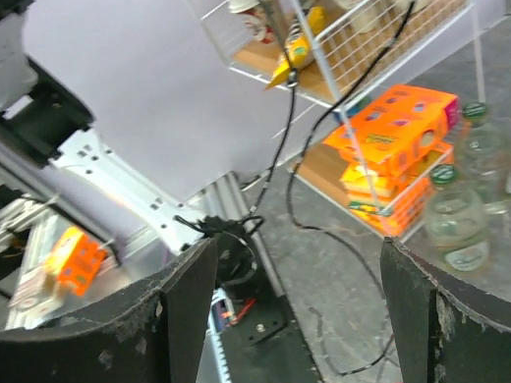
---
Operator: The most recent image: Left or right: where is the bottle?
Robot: right
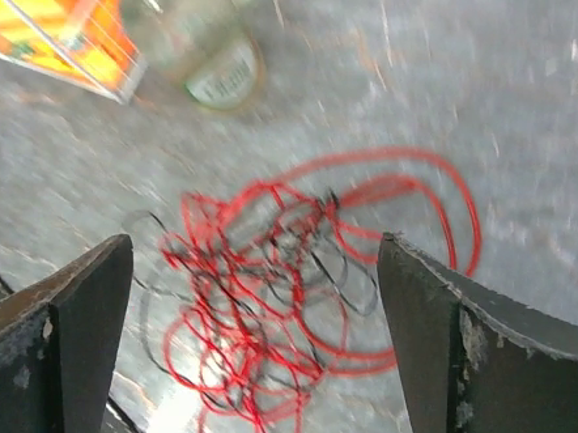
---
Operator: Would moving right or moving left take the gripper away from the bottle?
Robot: right
